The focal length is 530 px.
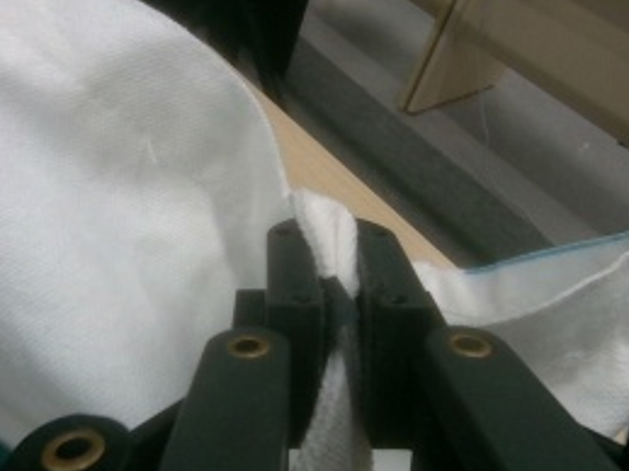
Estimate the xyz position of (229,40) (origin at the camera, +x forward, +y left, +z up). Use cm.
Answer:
(157.1, 25.8, 59.2)

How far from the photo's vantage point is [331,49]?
2040mm

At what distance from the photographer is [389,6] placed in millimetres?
2447

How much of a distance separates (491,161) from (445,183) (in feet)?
0.822

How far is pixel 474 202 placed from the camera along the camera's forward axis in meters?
1.648

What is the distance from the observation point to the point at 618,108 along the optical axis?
4.670ft

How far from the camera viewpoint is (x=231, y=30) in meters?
1.556

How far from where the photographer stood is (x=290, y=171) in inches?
21.05

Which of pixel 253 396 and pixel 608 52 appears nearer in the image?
pixel 253 396

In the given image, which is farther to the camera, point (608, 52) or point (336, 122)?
point (336, 122)

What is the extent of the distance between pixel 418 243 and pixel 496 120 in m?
1.652

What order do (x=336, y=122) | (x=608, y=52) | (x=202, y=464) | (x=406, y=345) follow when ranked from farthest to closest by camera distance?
(x=336, y=122) > (x=608, y=52) > (x=406, y=345) > (x=202, y=464)

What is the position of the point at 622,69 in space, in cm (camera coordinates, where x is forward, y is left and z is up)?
(137.6, -77.6, 42.1)

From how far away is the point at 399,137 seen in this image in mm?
1762

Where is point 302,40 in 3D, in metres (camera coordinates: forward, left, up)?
(2.035, 0.049, 0.759)

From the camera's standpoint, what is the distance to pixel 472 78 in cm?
191.5

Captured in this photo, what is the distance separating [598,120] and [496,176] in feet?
1.172

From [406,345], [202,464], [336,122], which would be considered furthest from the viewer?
[336,122]

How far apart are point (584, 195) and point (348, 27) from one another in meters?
1.119

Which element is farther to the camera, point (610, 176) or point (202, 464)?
point (610, 176)

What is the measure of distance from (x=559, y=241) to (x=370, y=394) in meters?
1.723

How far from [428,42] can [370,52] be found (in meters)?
0.465

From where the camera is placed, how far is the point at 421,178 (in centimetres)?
165.5
